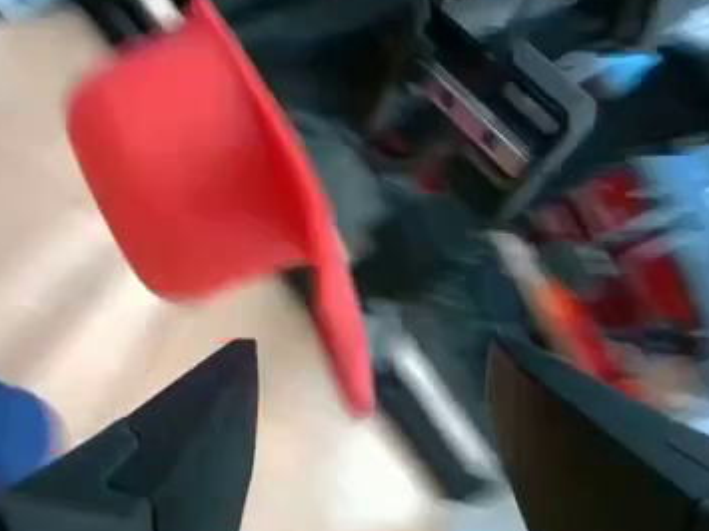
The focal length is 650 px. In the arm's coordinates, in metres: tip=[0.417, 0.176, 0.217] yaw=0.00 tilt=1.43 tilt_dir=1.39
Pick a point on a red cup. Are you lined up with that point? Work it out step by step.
Red cup: at (206, 170)
Where the gripper would land if lowered straight down: left of the image
Error right in the image ≈ -0.028 m, ignoring height (the point only appears right of the landing spot because of the viewpoint)
Error up in the image ≈ 0.054 m
Image right, in the arm's axes = (cos(yaw), sin(yaw)) = (cos(0.00), sin(0.00)) = (1.000, 0.000)
Image up, in the arm's axes = (-sin(yaw), cos(yaw)) = (0.000, 1.000)
Move = error right × image right + error up × image up = -0.028 × (1.000, 0.000) + 0.054 × (0.000, 1.000) = (-0.028, 0.054) m
Goal = tip + move = (0.417, 0.176) + (-0.028, 0.054) = (0.389, 0.230) m
Distance to move = √((-0.028)² + 0.054²) = 0.061 m
Lined up (within 0.02 m)? 0.061 ≥ 0.02, so no
